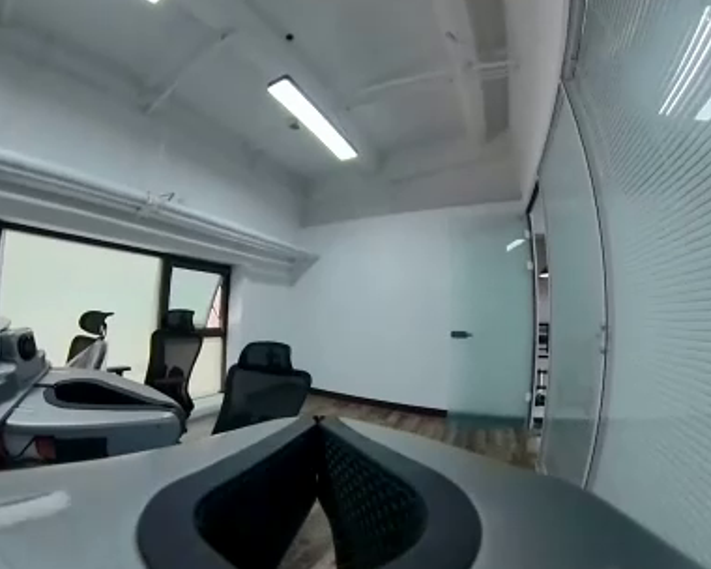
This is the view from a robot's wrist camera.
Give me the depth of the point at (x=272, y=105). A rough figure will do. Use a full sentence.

The point at (x=272, y=105) is at a depth of 2.3 meters.

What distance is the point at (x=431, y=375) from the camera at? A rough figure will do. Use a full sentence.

The point at (x=431, y=375) has a depth from the camera of 2.8 meters.

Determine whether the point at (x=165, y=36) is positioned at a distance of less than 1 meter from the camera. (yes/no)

No

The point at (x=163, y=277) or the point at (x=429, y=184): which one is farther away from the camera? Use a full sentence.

Ranking the point at (x=163, y=277) and the point at (x=429, y=184) by depth, the farther comes out as the point at (x=429, y=184).

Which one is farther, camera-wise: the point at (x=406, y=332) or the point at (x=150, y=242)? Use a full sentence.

When the point at (x=406, y=332) and the point at (x=150, y=242) are compared by camera distance, the farther is the point at (x=406, y=332).

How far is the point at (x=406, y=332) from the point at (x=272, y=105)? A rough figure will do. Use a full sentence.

The distance from the point at (x=406, y=332) to the point at (x=272, y=105) is 2.6 meters.

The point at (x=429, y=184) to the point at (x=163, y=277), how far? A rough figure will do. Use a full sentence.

In the real scene, the point at (x=429, y=184) and the point at (x=163, y=277) are separated by 2.9 meters, point to point.

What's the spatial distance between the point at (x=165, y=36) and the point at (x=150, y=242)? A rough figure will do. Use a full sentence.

A straight line from the point at (x=165, y=36) to the point at (x=150, y=242) would be 1.6 meters long.

